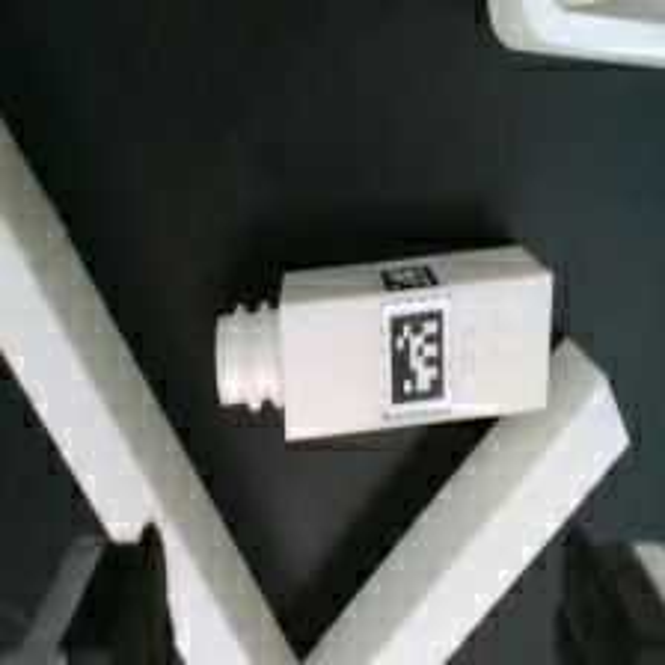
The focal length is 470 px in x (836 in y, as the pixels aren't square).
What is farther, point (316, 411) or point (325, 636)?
point (325, 636)

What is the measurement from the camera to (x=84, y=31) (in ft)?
0.591

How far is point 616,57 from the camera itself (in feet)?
0.536

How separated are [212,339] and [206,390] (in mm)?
13

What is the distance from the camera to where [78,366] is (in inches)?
6.96

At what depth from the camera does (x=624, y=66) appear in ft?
0.636

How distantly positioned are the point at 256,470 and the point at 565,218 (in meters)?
0.149

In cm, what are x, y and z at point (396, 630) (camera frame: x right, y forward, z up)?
(2.5, 19.6, -7.1)

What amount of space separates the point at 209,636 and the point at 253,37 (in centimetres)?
13.9

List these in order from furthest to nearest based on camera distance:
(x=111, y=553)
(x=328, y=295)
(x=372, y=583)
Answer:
(x=372, y=583)
(x=328, y=295)
(x=111, y=553)

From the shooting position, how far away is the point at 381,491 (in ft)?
0.716

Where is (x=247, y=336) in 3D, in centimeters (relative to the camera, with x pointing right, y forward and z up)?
(-3.5, 18.1, -0.2)

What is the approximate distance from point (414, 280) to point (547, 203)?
67 millimetres

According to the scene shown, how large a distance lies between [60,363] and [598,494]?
0.236m

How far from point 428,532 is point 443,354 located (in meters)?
0.052

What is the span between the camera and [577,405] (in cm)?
18.5

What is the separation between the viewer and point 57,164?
18.7 centimetres

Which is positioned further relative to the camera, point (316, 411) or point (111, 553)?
point (316, 411)

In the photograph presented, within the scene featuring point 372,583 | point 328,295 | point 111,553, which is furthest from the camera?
point 372,583

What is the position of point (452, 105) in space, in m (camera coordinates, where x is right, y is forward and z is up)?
(0.047, 0.192, 0.051)

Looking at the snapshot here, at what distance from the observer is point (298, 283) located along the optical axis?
187 mm

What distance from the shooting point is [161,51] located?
0.600 feet

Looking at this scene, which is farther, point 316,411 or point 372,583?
point 372,583
